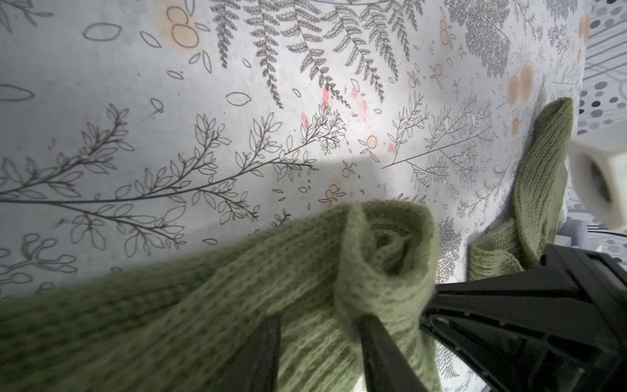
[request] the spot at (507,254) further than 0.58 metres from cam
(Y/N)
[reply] N.
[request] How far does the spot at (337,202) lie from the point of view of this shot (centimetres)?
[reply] 13.3 centimetres.
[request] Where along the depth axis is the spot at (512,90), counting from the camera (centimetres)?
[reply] 24.8 centimetres.
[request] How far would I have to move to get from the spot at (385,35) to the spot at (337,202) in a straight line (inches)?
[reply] 4.0 inches.
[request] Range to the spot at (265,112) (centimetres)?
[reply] 10.4 centimetres.
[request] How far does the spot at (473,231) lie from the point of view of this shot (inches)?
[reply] 9.3 inches.
